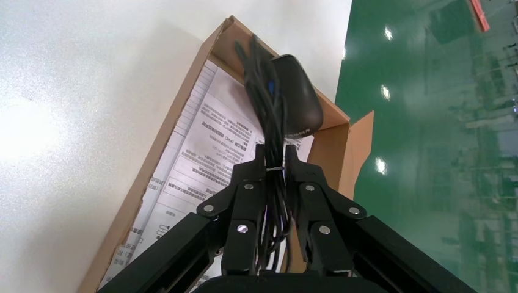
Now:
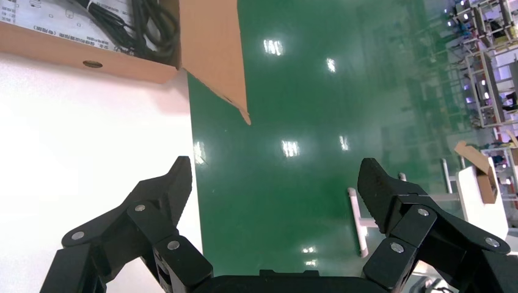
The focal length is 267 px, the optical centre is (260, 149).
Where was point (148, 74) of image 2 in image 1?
out of view
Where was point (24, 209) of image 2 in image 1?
out of view
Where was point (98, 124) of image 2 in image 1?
out of view
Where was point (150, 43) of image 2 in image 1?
hidden
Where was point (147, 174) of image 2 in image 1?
out of view
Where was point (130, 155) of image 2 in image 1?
out of view
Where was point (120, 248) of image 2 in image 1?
on the gripper
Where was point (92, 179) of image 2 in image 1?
out of view
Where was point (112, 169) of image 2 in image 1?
out of view
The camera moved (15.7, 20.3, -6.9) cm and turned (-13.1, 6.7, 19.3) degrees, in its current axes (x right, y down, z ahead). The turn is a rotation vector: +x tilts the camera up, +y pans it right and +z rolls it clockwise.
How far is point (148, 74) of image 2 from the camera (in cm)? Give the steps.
Same point in image 1: out of view, so can't triangulate
Depth by eye: about 33.2 cm
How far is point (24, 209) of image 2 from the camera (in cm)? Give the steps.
Same point in image 1: out of view, so can't triangulate
Depth by eye: about 25.9 cm
